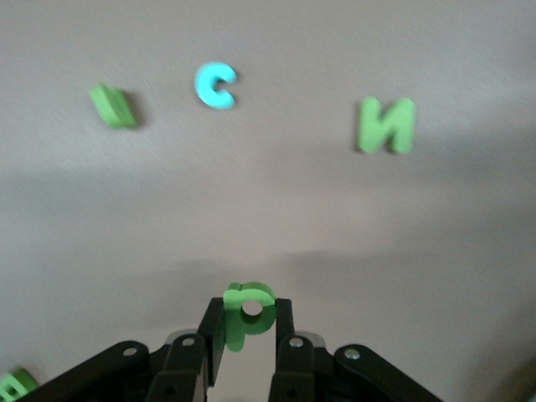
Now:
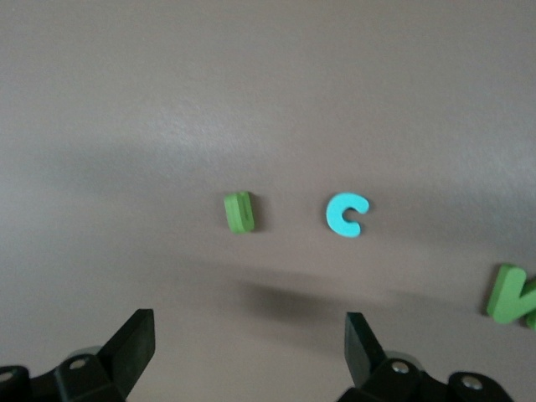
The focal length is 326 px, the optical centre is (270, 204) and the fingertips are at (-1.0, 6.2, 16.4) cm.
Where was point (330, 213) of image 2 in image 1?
[199, 85]
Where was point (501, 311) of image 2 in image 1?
[367, 140]
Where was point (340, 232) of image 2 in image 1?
[212, 103]
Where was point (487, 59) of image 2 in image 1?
out of view
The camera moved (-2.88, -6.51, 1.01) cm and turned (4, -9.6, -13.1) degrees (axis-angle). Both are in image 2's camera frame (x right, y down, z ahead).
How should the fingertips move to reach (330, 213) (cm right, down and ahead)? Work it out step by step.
Match in image 1: (199, 85)
Lens distortion: small
With the camera's turn undone = (199, 85) rotated by (-4, 9.6, 13.1) degrees = (280, 105)
Shift in y = 105 - 213 = -108 px
Pixels from centre = 105 - 204 = -99 px
Depth = (focal length * move down - pixels from centre * move ahead) / shift = (326 * (-6.51) - (-99) * 1.01) / (-108) = (-2122.26 - (-99.99)) / (-108) = -2022.27 / (-108) = 18.7 cm
Right of the camera = (x - centre x) * depth / focal length = (330 - 270) * 18.7 / 326 = 3.4 cm
Down from the camera = (y - centre y) * depth / focal length = (213 - 204) * 18.7 / 326 = 0.5 cm
From the fingertips = (right, down, depth) - fingertips = (3.4, 0.5, 18.7) - (-1.0, 6.2, 16.4) = (4.4, -5.7, 2.3) cm
Between the fingers? no
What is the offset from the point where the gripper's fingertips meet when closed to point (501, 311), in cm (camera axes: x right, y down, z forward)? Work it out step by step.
Match in image 1: (367, 140)
Lens distortion: small
With the camera's turn undone = (367, 140) rotated by (-4, 9.6, 13.1) degrees = (439, 191)
Shift in y = 191 - 311 = -120 px
Pixels from centre = 191 - 204 = -13 px
Depth = (focal length * move down - pixels from centre * move ahead) / shift = (326 * (-6.51) - (-13) * 1.01) / (-120) = (-2122.26 - (-13.13)) / (-120) = -2109.13 / (-120) = 17.6 cm
Right of the camera = (x - centre x) * depth / focal length = (501 - 270) * 17.6 / 326 = 12.5 cm
Down from the camera = (y - centre y) * depth / focal length = (311 - 204) * 17.6 / 326 = 5.8 cm
From the fingertips = (right, down, depth) - fingertips = (12.5, 5.8, 17.6) - (-1.0, 6.2, 16.4) = (13.5, -0.4, 1.2) cm
Between the fingers? no
